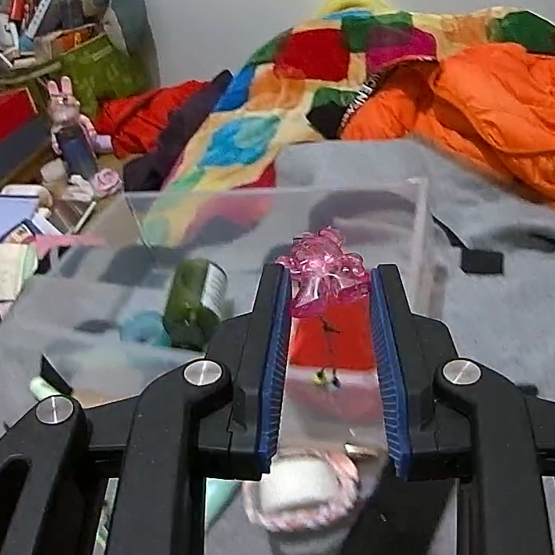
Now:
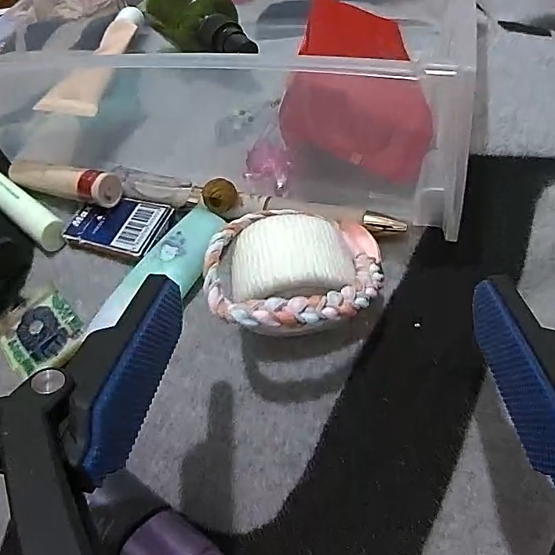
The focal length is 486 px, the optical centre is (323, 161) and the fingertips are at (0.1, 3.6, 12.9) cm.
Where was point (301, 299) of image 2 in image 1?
[305, 513]
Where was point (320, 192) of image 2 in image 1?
[315, 428]
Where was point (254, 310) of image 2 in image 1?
[276, 521]
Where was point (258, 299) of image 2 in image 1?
[278, 512]
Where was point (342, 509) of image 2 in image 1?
out of view
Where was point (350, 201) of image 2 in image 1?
[336, 435]
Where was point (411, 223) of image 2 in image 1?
[380, 448]
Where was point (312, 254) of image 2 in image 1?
[310, 485]
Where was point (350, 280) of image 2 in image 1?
[336, 497]
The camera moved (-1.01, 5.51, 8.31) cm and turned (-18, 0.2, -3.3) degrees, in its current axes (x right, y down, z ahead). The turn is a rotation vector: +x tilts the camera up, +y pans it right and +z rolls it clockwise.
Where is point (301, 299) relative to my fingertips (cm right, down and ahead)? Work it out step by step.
In image 1: (305, 513)
Lens distortion: too large to triangulate
Depth ≈ 12.2 cm
Right of the camera = (x - centre x) · depth / focal length = (301 - 323) · 12.2 / 486 = -0.6 cm
Down from the camera = (y - centre y) · depth / focal length = (299 - 161) · 12.2 / 486 = 3.5 cm
Offset = (right, down, depth) - fingertips = (-0.6, 3.5, 12.2) - (0.1, 3.6, 12.9) = (-0.7, -0.1, -0.7) cm
Is that point where the fingertips would close? yes
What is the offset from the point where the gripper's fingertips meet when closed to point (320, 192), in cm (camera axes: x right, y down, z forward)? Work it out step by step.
In image 1: (315, 428)
Lens distortion: too large to triangulate
Depth ≈ 18.2 cm
Right of the camera = (x - centre x) · depth / focal length = (320 - 323) · 18.2 / 486 = -0.1 cm
Down from the camera = (y - centre y) · depth / focal length = (192 - 161) · 18.2 / 486 = 1.2 cm
Offset = (right, down, depth) - fingertips = (-0.1, 1.2, 18.2) - (0.1, 3.6, 12.9) = (-0.2, -2.4, 5.3) cm
Is that point where the fingertips would close? no
